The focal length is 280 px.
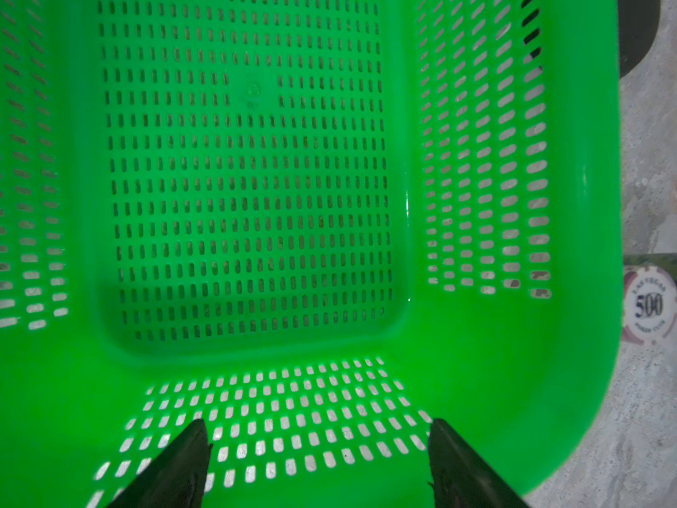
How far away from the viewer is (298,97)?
0.598 feet

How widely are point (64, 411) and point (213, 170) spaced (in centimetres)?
13.1

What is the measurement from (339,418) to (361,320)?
65 mm

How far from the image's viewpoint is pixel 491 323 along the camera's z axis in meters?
0.150

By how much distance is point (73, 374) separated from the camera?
0.408 feet

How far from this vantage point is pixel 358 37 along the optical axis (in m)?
0.194

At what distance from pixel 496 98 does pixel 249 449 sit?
18.6 centimetres

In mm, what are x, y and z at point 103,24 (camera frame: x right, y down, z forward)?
(-132, -119, 155)

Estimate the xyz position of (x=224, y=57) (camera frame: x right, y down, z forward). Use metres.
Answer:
(-0.070, -0.110, 0.172)

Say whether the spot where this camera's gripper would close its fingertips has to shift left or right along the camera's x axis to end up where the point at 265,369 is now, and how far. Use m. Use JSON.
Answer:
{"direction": "left", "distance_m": 0.036}

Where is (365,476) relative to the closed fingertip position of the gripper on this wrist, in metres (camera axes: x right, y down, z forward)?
(0.018, 0.025, 0.016)

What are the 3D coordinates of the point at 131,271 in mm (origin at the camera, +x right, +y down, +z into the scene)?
(-120, 10, 155)

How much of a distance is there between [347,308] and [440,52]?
151 millimetres

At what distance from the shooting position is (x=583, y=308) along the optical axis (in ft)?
0.390

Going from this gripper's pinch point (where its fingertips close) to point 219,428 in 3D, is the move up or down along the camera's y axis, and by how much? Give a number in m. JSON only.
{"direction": "down", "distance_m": 0.020}

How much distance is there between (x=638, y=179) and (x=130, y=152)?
1.243 ft

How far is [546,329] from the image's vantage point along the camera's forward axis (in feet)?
0.423

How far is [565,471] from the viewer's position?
23.2cm

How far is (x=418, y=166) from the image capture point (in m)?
0.192

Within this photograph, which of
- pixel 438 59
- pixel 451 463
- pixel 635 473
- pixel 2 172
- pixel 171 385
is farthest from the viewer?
pixel 635 473

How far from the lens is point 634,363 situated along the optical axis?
0.254m

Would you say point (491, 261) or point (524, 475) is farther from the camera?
point (491, 261)

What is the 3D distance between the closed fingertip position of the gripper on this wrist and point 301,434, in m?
0.039

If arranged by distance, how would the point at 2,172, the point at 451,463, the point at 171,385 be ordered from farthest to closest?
the point at 171,385, the point at 2,172, the point at 451,463

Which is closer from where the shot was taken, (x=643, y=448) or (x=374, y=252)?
(x=374, y=252)

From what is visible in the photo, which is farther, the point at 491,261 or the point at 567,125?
the point at 491,261
